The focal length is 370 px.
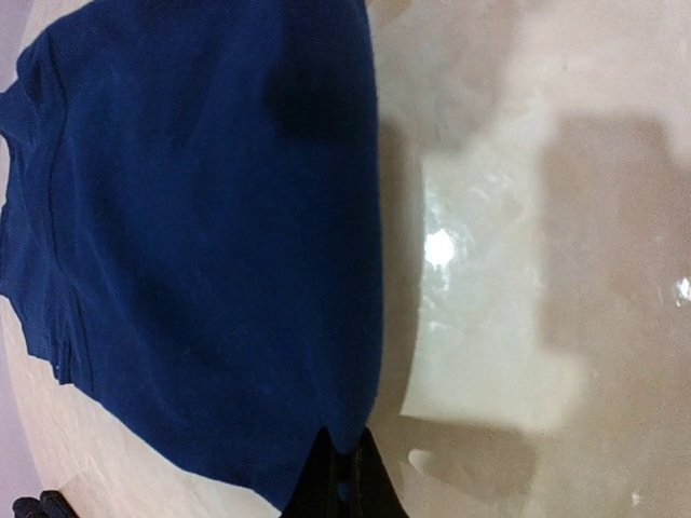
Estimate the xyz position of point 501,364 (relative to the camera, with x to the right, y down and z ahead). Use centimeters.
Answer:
(3.7, 2.6, 7.9)

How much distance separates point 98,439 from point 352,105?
257mm

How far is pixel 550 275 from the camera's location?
0.073m

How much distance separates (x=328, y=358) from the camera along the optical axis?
97 mm

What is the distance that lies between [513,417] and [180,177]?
0.407ft

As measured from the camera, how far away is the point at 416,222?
87mm

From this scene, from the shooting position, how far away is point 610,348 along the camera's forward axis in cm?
6.6

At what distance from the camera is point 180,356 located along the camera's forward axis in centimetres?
12.5

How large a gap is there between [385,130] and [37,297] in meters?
0.283

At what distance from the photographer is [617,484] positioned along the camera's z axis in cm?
6.3

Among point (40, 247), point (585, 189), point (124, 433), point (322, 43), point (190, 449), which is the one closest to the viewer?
point (585, 189)

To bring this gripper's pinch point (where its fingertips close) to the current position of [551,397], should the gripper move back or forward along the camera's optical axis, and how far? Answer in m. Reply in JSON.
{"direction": "back", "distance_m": 0.020}

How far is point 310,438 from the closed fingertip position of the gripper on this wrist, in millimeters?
17

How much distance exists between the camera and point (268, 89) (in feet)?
0.317

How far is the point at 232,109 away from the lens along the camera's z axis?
103 millimetres

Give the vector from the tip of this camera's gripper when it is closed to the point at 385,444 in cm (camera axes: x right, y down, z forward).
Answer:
(1.2, 0.1, 0.1)

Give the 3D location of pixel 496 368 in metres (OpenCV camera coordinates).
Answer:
(0.037, 0.027, 0.079)

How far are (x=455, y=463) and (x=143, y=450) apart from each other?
0.164 meters

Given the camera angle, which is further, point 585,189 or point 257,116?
point 257,116

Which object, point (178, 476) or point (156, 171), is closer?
point (156, 171)

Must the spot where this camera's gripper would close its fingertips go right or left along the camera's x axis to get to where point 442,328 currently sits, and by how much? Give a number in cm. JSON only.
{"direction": "right", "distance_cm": 2.4}

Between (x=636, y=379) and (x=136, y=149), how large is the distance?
17.8 centimetres

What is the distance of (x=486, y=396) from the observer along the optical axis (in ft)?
0.264

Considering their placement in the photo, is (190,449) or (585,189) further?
(190,449)

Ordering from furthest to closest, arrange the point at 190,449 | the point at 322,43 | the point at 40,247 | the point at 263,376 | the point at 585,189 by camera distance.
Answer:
1. the point at 40,247
2. the point at 190,449
3. the point at 263,376
4. the point at 322,43
5. the point at 585,189

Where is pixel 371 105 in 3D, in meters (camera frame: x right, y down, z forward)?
(0.007, -0.037, 0.088)

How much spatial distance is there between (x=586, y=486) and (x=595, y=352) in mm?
38
